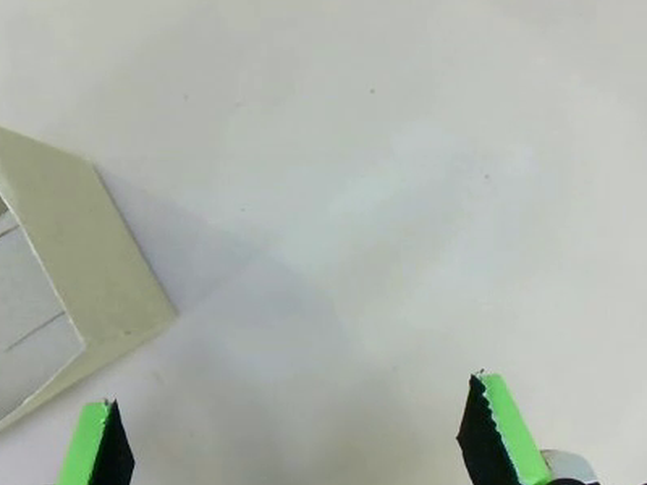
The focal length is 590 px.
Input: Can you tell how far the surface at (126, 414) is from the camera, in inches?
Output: About 9.3 inches.
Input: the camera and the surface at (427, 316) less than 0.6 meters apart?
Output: Yes.
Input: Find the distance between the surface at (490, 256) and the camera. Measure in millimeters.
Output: I'd say 237 millimeters.
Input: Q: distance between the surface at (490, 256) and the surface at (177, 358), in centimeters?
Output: Roughly 13.7 centimeters in a straight line.
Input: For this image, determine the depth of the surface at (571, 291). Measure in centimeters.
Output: 23.4 centimeters from the camera.
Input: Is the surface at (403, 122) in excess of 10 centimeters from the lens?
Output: Yes.
